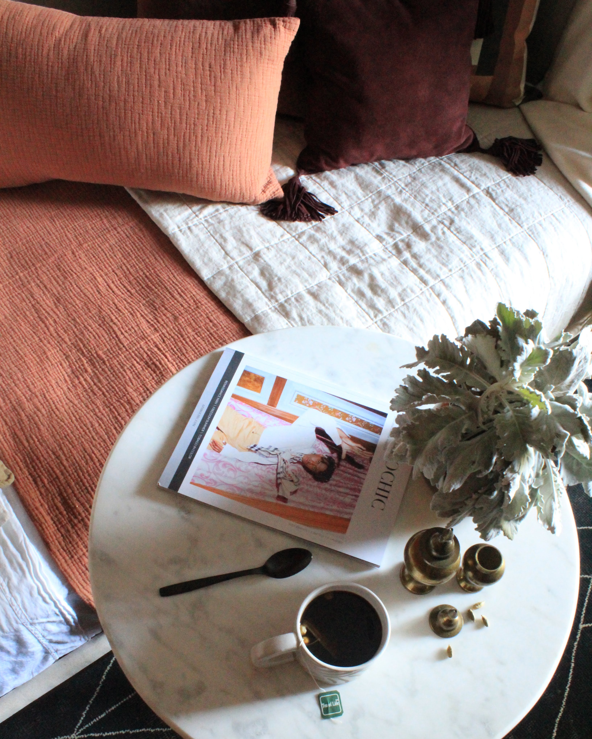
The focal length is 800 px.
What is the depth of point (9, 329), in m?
1.157
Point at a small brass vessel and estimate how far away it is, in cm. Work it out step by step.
Position in the image: (430, 559)
Endpoints: (409, 591), (451, 528)
Span in the image = √((451 - 409)² + (591 - 528)²) = 76 px
Physical span ≈ 7.6 cm
Depth = focal length · physical span / span in the image = 800 · 7.6 / 76 = 80.0 cm
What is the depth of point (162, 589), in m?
0.806
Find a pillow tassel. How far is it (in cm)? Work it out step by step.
Position in the image: (513, 154)
Endpoints: (470, 144), (542, 160)
Span in the image = √((542 - 470)² + (160 - 144)²) = 74 px
Physical span ≈ 12.6 cm
Depth = focal length · physical span / span in the image = 800 · 12.6 / 74 = 136.2 cm
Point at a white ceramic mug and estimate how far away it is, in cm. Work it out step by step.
Position in the image: (308, 659)
Endpoints: (257, 667), (387, 612)
Span in the image = √((387 - 257)² + (667 - 612)²) = 141 px
Physical span ≈ 12.9 cm
Depth = focal length · physical span / span in the image = 800 · 12.9 / 141 = 73.2 cm
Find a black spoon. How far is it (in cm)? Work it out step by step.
Position in the image: (269, 568)
Endpoints: (160, 593), (311, 556)
Span in the image = √((311 - 160)² + (593 - 556)²) = 155 px
Physical span ≈ 16.0 cm
Depth = focal length · physical span / span in the image = 800 · 16.0 / 155 = 82.6 cm
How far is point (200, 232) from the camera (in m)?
1.258
